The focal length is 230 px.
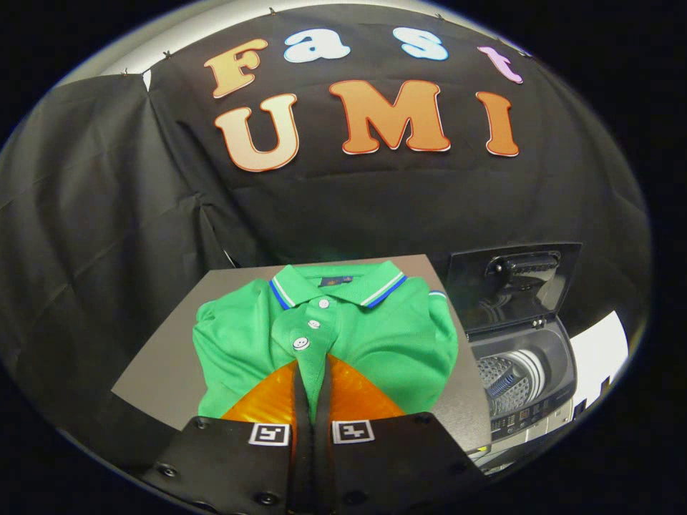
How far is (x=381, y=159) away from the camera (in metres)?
0.735

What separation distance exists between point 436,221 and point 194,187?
3.203 feet

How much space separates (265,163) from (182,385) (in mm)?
819

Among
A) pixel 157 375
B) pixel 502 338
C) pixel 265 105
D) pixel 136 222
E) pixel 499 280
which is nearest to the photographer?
pixel 157 375

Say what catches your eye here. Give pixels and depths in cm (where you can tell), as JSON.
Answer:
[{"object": "drum", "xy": [511, 378]}, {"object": "grey bench", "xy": [164, 372], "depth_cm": 18.0}, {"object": "green polo shirt", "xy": [393, 343]}, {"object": "washing machine", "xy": [529, 400]}]

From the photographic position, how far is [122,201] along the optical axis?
47.1 centimetres

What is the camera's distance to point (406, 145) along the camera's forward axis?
696mm

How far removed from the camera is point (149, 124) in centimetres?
48.3

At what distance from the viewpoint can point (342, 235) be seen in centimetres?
92.8

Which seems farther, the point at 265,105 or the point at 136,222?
the point at 265,105

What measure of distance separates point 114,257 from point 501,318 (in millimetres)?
1068

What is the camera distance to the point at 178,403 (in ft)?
0.479

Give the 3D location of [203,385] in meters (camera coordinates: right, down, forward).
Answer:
(-0.139, 0.152, 0.173)

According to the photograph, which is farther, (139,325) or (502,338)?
(139,325)

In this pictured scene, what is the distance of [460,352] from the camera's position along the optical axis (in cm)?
19.9

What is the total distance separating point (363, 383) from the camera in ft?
0.339

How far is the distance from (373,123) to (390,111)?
0.258 ft

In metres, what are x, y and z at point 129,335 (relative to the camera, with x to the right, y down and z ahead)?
(-0.704, 0.295, 0.493)
